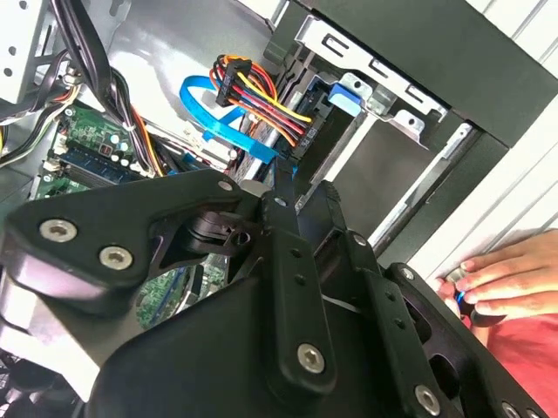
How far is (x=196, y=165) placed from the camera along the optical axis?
293 mm

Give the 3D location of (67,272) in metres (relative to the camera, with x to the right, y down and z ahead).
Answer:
(-0.039, 0.012, 0.063)

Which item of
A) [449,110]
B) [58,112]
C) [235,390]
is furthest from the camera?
[58,112]

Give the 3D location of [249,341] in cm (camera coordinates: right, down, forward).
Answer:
(-0.6, 2.8, 7.1)

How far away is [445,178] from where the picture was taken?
18.1cm

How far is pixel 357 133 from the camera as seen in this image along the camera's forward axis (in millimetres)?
186

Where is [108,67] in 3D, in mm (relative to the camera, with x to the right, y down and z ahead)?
(-100, -82, 202)

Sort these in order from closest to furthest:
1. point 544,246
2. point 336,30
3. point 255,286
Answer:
point 255,286 < point 336,30 < point 544,246

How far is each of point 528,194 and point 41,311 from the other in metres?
0.471

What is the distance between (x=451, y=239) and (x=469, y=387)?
368mm

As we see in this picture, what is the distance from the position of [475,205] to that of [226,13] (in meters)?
0.336

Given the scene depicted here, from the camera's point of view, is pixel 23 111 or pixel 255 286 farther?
pixel 23 111

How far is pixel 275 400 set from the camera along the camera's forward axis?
62 millimetres

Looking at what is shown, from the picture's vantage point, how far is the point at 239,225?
0.111 m

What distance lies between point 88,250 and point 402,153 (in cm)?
22.0

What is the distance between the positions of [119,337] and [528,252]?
0.461 m

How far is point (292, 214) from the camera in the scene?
11.7 cm

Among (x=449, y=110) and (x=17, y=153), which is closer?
(x=449, y=110)

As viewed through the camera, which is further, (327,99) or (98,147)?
(98,147)

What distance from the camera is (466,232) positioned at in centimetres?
41.4

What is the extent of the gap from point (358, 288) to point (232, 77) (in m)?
0.126

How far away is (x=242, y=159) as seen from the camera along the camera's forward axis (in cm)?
25.3

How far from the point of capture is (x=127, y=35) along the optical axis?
0.295 metres
